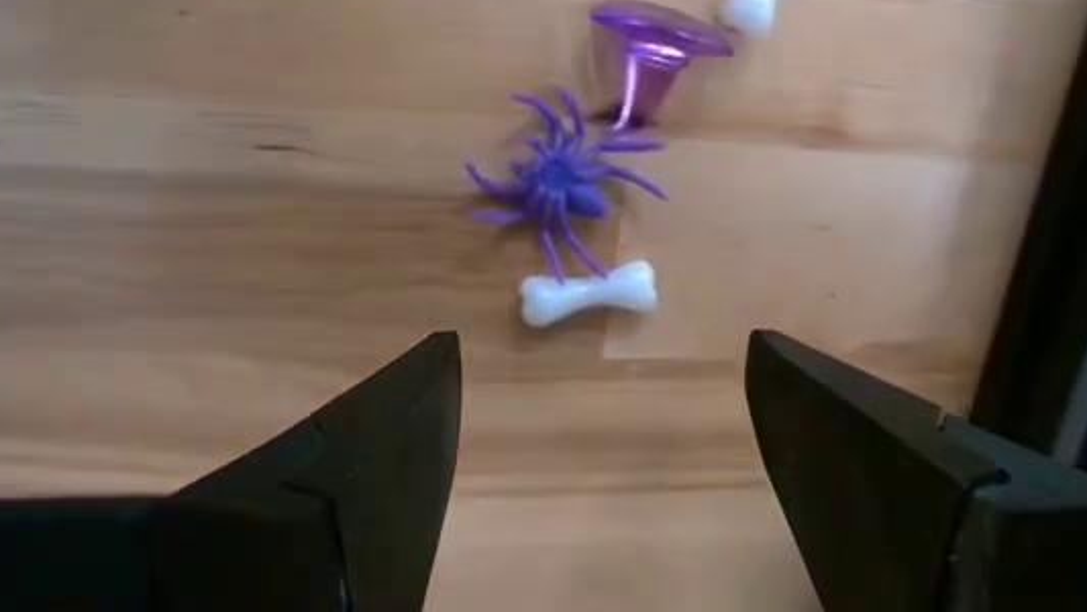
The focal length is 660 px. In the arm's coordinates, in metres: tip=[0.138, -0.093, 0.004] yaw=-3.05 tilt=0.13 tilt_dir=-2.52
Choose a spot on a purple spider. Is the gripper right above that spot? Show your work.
Purple spider: pixel (565, 180)
Spot straight below the gripper: (597, 318)
Offset right in the image ≈ -0.007 m
Offset up in the image ≈ 0.027 m
Image right, in the arm's axes = (cos(yaw), sin(yaw)) = (cos(-3.05), sin(-3.05)) = (-0.996, -0.091)
Image up, in the arm's axes = (-sin(yaw), cos(yaw)) = (0.091, -0.996)
Move = offset right × image right + offset up × image up = -0.007 × (-0.996, -0.091) + 0.027 × (0.091, -0.996) = (0.009, -0.026) m
New position = tip + move = (0.138, -0.093) + (0.009, -0.026) = (0.147, -0.119) m
Length of the move = √(0.009² + (-0.026)²) = 0.028 m
Lined up (within 0.02 m)? 0.028 ≥ 0.02, so no
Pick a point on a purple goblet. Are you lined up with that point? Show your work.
Purple goblet: pixel (651, 52)
Spot straight below the gripper: (597, 318)
Offset right in the image ≈ 0.007 m
Offset up in the image ≈ 0.049 m
Image right, in the arm's axes = (cos(yaw), sin(yaw)) = (cos(-3.05), sin(-3.05)) = (-0.996, -0.091)
Image up, in the arm's axes = (-sin(yaw), cos(yaw)) = (0.091, -0.996)
Move = offset right × image right + offset up × image up = 0.007 × (-0.996, -0.091) + 0.049 × (0.091, -0.996) = (-0.003, -0.049) m
New position = tip + move = (0.138, -0.093) + (-0.003, -0.049) = (0.135, -0.142) m
Length of the move = √((-0.003)² + (-0.049)²) = 0.049 m
Lined up (within 0.02 m)? 0.049 ≥ 0.02, so no
